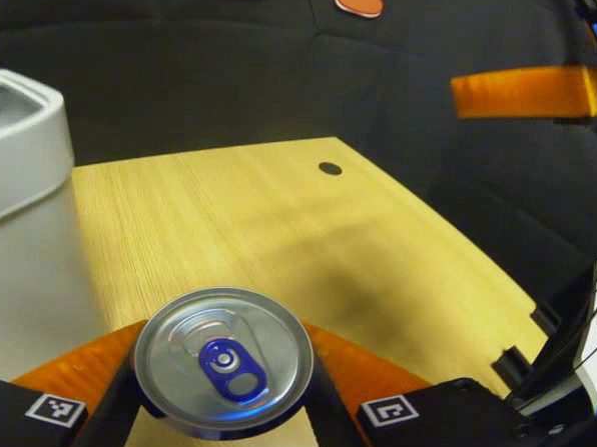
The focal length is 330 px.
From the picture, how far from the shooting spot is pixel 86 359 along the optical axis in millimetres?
92

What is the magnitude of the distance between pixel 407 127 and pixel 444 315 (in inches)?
29.81

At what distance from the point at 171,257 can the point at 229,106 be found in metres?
0.39

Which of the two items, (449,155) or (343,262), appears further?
(449,155)

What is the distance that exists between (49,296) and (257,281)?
29.5 centimetres

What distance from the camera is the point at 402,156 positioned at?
1.04 m

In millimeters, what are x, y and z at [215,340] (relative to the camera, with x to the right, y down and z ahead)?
(-29, 51, 112)

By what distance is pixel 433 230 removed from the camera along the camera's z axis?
64.9 cm

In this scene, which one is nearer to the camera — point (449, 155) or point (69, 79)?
point (69, 79)

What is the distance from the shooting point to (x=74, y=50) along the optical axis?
334 mm

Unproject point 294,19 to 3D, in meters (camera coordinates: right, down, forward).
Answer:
(0.022, -0.448, 0.516)

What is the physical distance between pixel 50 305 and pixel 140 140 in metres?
0.48

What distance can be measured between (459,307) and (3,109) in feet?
2.31

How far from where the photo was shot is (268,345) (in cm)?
11.9

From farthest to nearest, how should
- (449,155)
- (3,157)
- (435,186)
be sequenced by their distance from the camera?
1. (435,186)
2. (449,155)
3. (3,157)

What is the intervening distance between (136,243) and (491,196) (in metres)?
1.12

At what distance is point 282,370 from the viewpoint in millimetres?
113

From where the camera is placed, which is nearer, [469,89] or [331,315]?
[469,89]

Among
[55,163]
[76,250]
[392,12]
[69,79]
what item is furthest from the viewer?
[392,12]

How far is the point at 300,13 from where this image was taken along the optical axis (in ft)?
1.67

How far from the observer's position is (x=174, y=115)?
0.56 meters

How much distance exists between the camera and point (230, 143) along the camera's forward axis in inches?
28.08

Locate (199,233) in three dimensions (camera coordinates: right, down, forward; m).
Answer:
(-0.155, 0.019, 0.494)
